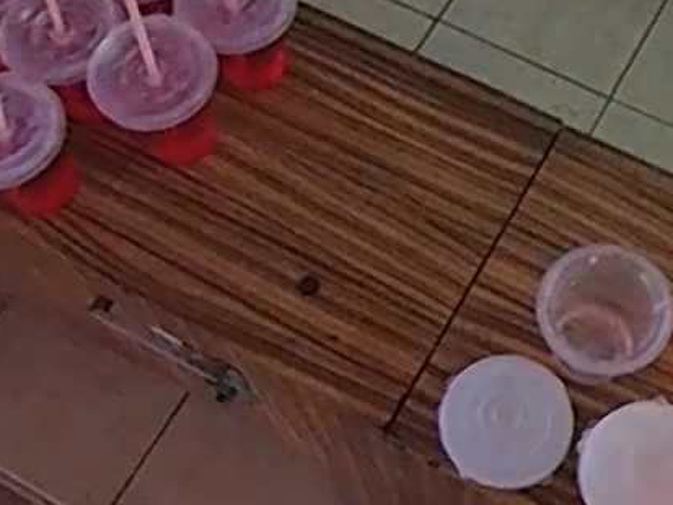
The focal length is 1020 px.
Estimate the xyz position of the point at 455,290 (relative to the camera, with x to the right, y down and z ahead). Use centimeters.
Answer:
(9.1, 2.9, 77.7)

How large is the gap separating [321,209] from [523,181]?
162 millimetres

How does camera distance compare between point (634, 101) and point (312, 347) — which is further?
point (634, 101)

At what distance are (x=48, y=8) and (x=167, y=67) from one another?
0.359 ft

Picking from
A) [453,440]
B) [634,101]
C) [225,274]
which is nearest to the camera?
[453,440]

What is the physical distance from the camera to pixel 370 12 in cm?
154.9

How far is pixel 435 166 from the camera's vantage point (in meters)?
0.820

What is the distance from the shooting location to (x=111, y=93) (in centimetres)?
76.2

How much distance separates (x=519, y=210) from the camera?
0.794 meters

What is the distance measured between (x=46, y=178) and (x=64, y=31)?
0.378 feet

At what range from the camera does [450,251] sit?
0.790 m

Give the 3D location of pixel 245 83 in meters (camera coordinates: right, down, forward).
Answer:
(-0.074, -0.138, 0.854)

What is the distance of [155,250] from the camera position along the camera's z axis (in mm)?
816

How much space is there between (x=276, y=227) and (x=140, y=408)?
59.2cm

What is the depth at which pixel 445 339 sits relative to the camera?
2.498 ft

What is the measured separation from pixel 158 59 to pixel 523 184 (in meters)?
0.292

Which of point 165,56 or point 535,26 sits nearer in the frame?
point 165,56

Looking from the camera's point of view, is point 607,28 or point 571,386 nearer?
point 571,386

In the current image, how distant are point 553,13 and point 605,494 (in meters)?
1.008

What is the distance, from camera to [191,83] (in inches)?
29.77

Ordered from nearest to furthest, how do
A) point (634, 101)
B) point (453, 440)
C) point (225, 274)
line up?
1. point (453, 440)
2. point (225, 274)
3. point (634, 101)

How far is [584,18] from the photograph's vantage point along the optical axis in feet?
5.007

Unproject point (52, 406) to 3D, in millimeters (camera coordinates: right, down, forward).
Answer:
(-362, 198, 1357)
